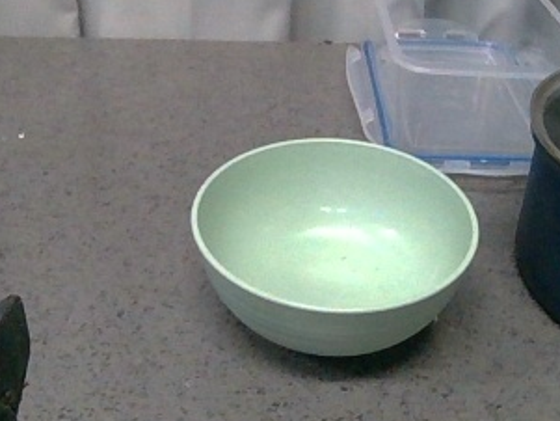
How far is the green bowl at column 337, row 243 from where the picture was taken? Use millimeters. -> ~417 mm
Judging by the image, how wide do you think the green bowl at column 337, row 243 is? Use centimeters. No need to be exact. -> ~13 cm
